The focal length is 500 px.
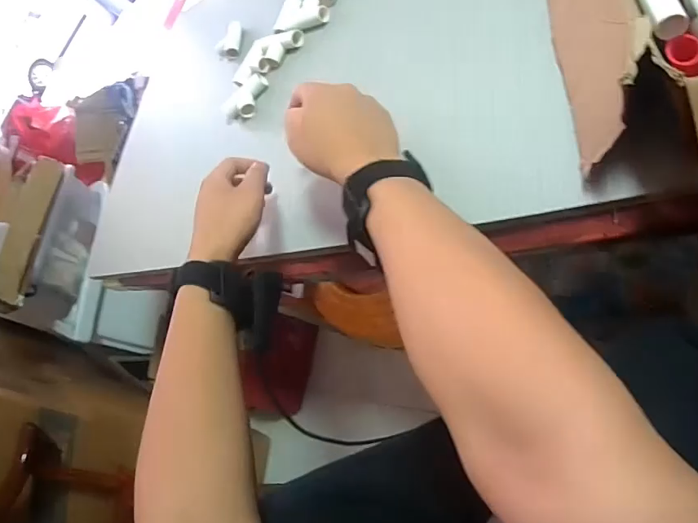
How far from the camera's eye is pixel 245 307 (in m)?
0.406

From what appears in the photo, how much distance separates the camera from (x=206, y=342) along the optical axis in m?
0.340

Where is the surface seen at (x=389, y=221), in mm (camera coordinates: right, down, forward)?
(25, -25, 306)

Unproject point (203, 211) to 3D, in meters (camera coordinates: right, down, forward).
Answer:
(-0.126, -0.040, 0.420)

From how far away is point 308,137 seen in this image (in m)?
0.388

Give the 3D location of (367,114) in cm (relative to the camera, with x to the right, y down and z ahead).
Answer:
(1.4, -11.7, 38.9)

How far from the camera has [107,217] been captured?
0.932 metres

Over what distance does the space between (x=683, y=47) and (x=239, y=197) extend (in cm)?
35.9

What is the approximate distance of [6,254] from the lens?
0.886 meters

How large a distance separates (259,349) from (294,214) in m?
0.162

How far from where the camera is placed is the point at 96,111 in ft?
4.239

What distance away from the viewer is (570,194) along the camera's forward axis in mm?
334

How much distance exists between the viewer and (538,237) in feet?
1.181

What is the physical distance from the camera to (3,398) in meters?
0.777
